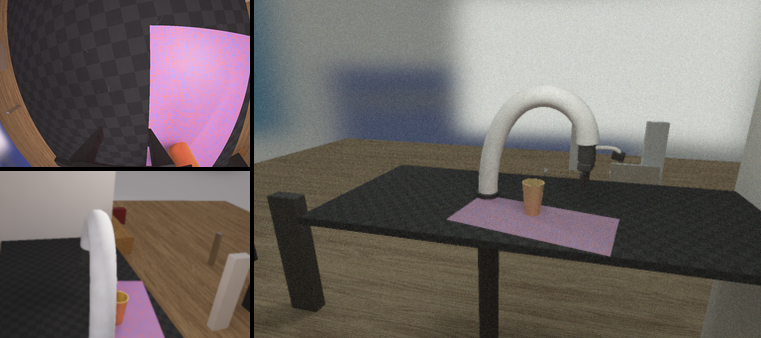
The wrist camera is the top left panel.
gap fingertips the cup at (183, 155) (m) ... 0.17
